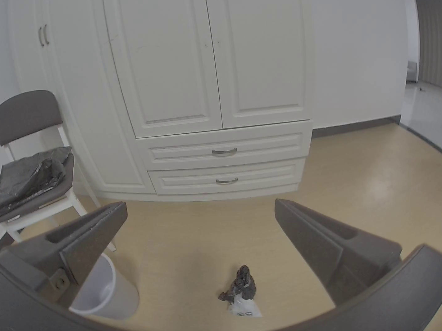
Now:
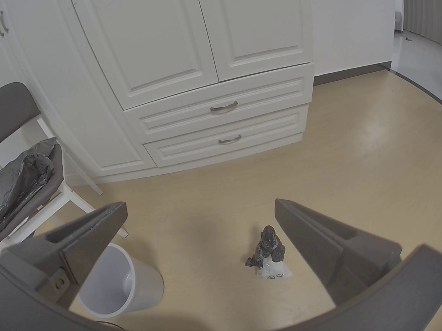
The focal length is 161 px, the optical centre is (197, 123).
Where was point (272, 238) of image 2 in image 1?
[246, 277]
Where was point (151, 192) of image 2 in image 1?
[146, 216]
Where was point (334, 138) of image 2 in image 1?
[329, 191]
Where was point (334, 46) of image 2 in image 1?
[342, 100]
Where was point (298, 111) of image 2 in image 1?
[295, 163]
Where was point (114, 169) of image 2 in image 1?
[116, 188]
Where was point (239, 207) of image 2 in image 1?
[224, 245]
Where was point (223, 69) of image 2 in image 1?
[228, 118]
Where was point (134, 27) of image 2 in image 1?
[157, 71]
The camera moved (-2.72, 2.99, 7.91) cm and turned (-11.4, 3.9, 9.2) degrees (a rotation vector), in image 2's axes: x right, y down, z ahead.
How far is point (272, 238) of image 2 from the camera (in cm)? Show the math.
In image 1: (246, 277)
Lens distortion: too large to triangulate
Depth by eye ≈ 37.4 cm
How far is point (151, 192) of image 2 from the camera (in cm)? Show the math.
In image 1: (146, 216)
Lens distortion: too large to triangulate
Depth by eye ≈ 80.3 cm
